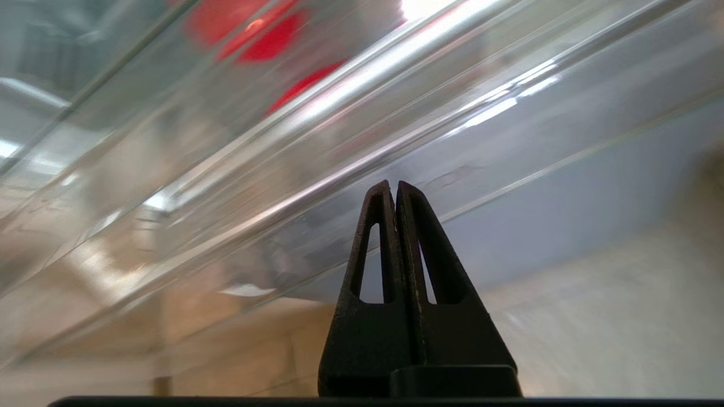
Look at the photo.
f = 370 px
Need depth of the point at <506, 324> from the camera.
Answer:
about 90.4 cm
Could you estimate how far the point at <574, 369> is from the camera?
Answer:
about 81.4 cm
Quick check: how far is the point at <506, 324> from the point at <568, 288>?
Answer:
about 17.4 cm
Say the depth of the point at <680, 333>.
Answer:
about 74.7 cm
